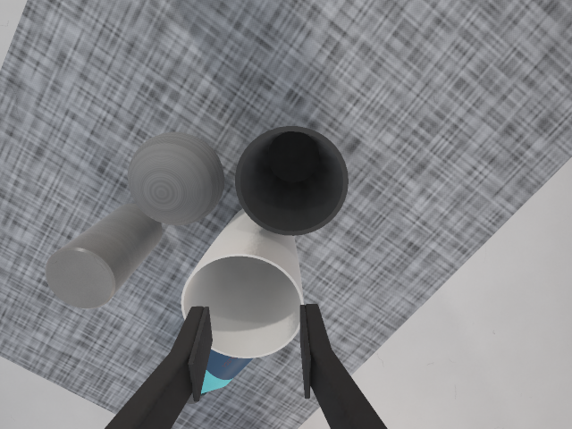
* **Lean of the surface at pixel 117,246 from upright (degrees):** 0
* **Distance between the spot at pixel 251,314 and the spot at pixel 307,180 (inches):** 4
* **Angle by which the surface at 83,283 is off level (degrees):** 0
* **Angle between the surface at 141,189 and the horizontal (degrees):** 26
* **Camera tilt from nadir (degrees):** 21
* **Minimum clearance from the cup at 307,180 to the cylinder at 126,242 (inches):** 4
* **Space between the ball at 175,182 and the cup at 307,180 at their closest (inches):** 1
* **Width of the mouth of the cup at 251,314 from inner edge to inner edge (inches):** 3
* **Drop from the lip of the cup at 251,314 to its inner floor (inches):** 4
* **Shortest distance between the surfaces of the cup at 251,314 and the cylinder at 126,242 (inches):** 2
